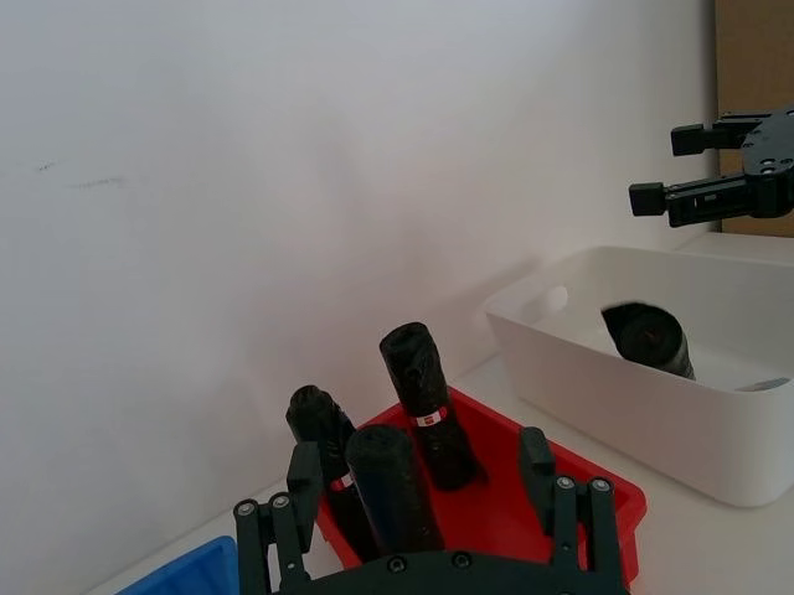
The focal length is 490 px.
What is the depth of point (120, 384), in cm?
44.2
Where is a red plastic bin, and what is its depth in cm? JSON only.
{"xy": [486, 517], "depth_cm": 41.3}
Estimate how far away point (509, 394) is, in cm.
56.7
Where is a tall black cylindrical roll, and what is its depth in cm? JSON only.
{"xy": [381, 458], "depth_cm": 27.1}
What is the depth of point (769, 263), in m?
0.440
